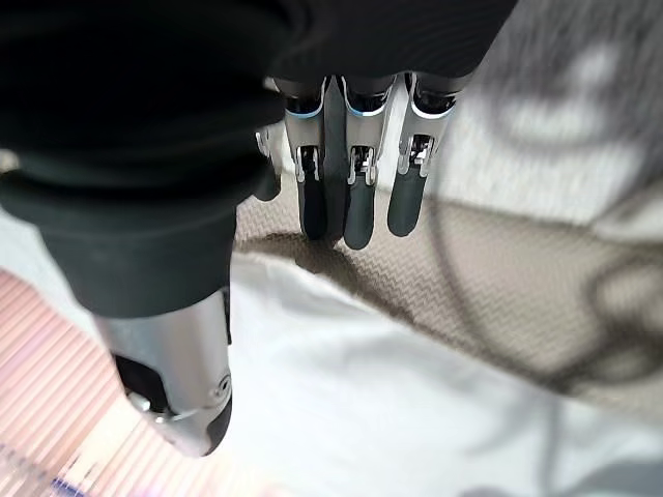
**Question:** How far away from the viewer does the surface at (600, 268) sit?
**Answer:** 0.155 meters

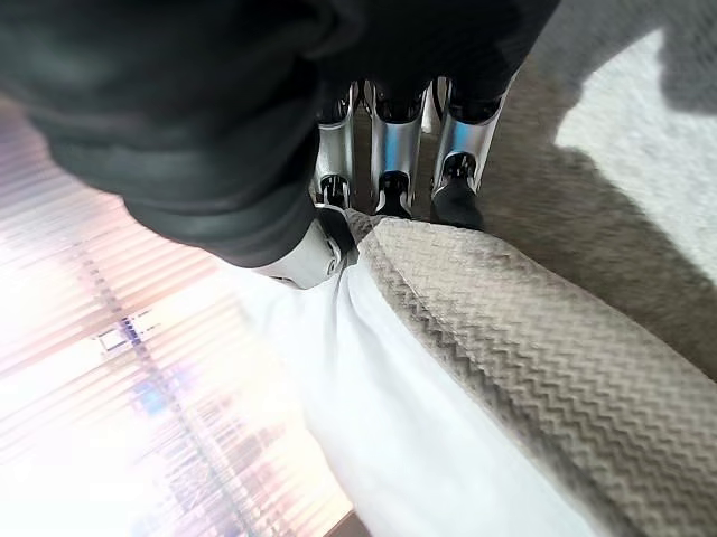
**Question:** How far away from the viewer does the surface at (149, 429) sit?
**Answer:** 0.827 meters

